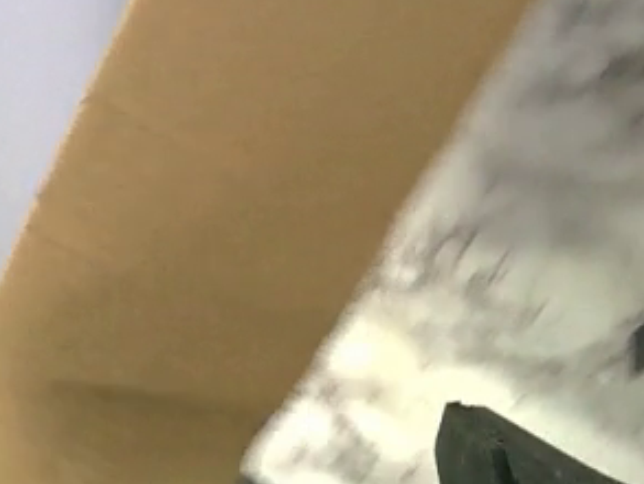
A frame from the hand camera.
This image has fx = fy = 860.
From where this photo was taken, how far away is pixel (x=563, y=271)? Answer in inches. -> 16.2 inches
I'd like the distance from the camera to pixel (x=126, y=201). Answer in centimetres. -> 18.0 centimetres
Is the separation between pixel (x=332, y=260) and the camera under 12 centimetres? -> no
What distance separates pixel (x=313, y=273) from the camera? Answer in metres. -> 0.188 metres
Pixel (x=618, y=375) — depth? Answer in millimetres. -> 388 millimetres
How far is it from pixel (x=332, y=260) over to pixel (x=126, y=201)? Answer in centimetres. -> 4.6 centimetres
